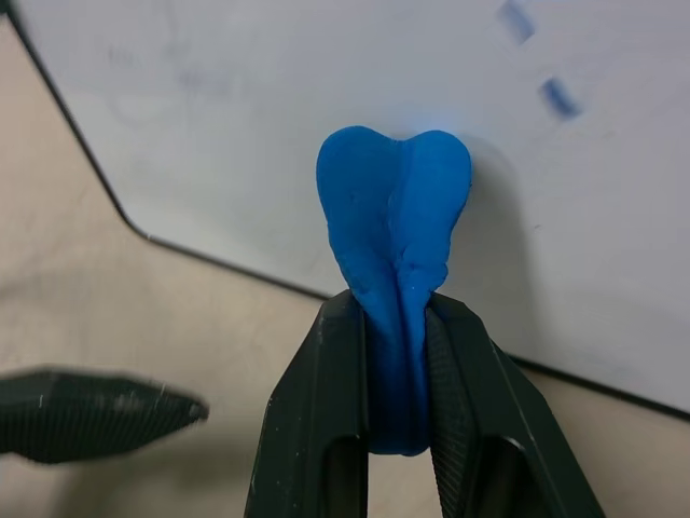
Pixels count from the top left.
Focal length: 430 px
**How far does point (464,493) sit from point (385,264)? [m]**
0.043

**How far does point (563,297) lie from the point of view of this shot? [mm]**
120

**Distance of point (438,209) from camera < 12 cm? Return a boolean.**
true

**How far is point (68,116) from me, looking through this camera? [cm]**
14.4

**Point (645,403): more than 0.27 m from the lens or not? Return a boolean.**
false

